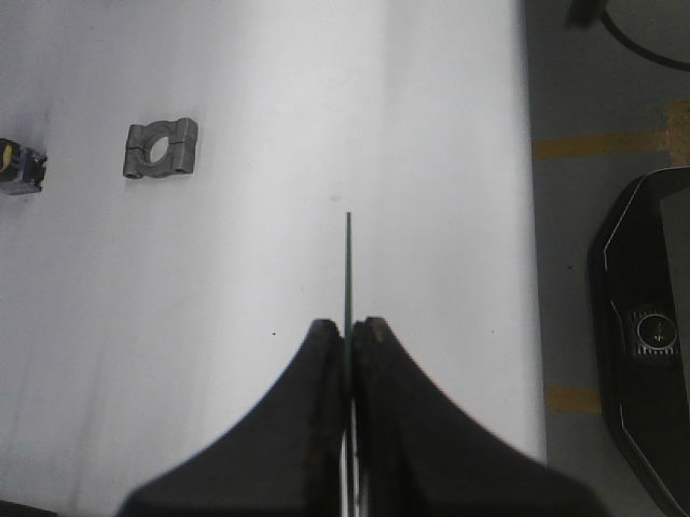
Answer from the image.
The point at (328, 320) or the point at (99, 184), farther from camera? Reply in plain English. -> My answer is the point at (99, 184).
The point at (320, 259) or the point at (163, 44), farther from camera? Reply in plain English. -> My answer is the point at (163, 44).
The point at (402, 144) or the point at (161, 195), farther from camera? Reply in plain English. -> My answer is the point at (161, 195).
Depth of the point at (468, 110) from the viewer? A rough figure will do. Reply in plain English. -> 12 inches.
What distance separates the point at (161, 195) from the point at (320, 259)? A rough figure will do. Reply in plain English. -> About 5 inches.
